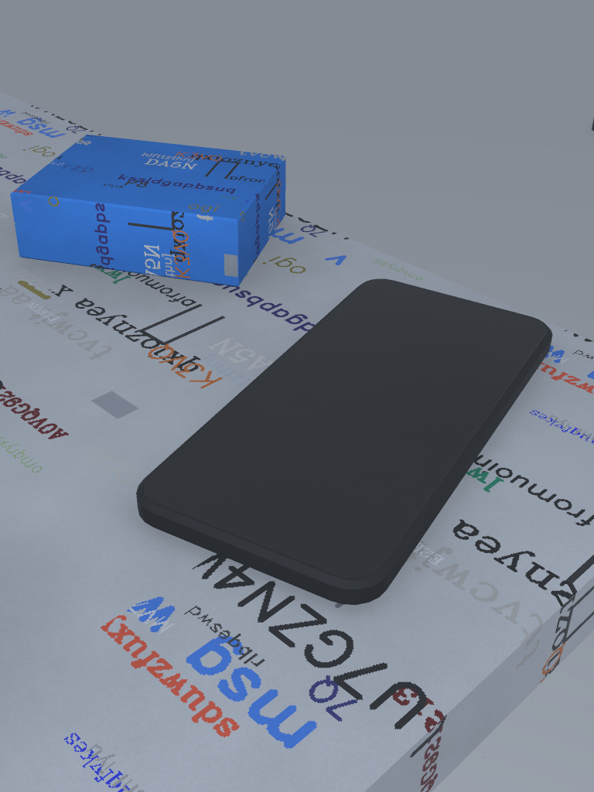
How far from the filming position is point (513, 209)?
2.34 meters

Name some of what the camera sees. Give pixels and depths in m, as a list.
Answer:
- box (152, 209): 0.360 m

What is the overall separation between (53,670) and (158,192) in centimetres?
20.6

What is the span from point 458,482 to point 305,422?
46 mm

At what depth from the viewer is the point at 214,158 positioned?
0.40 metres

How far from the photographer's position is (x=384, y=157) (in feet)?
8.58

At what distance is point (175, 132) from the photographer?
2746mm

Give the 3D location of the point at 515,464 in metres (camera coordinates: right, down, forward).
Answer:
(0.062, 0.019, 0.282)

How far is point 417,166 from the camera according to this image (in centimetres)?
256.5

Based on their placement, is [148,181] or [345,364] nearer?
[345,364]

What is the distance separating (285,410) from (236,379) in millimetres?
34

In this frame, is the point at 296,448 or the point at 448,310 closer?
the point at 296,448

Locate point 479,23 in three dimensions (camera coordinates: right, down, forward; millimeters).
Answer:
(702, -1435, 3834)

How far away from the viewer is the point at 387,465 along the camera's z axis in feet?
0.88

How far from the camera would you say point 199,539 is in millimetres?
248

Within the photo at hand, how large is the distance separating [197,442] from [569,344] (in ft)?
0.46

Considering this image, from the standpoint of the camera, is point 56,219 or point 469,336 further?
point 56,219

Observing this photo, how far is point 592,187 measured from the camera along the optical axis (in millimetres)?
2468
